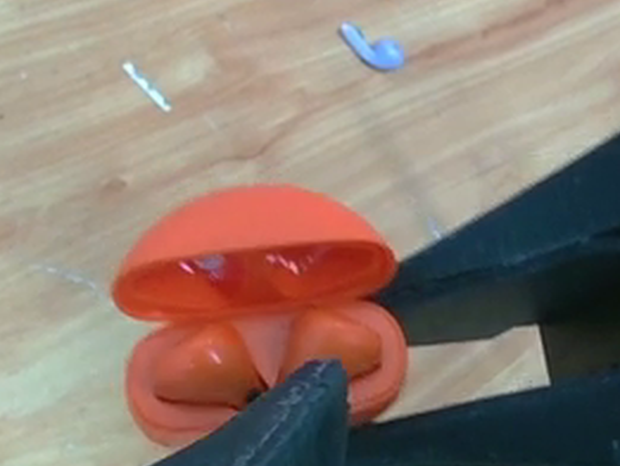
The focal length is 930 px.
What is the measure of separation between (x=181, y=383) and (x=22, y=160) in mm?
262

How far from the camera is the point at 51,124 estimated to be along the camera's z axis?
404 mm

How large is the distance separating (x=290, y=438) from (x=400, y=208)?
329 mm

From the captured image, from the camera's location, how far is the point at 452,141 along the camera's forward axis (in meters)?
0.460

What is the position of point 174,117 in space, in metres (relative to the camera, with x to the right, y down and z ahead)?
(-0.056, -0.049, 0.421)

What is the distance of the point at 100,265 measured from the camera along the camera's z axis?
0.392m

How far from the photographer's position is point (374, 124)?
450 mm

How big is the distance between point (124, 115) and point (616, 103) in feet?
0.860

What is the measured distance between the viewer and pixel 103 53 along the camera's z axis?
0.420 m

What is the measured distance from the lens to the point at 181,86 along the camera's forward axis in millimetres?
426

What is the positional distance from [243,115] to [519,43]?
16.1cm

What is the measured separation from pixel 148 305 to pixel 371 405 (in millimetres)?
41

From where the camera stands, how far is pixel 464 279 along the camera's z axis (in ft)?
0.562

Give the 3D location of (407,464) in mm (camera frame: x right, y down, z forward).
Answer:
(18, 42, 167)

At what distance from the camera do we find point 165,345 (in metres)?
0.161

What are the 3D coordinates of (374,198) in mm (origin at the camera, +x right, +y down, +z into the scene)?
(31, -16, 437)

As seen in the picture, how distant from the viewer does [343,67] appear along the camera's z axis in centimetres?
45.4

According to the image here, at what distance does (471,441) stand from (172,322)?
2.20 inches
